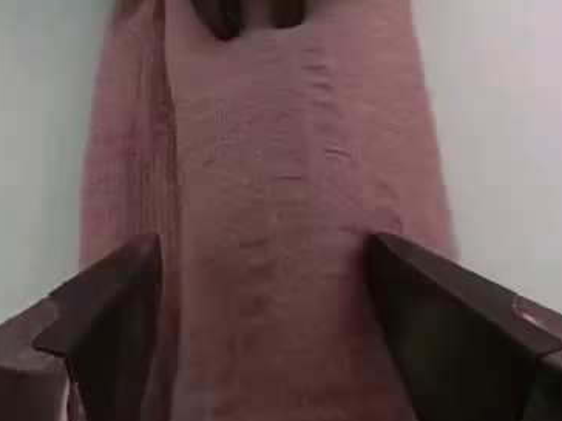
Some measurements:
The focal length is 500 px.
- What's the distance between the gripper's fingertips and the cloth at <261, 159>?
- 24 millimetres from the fingertips.
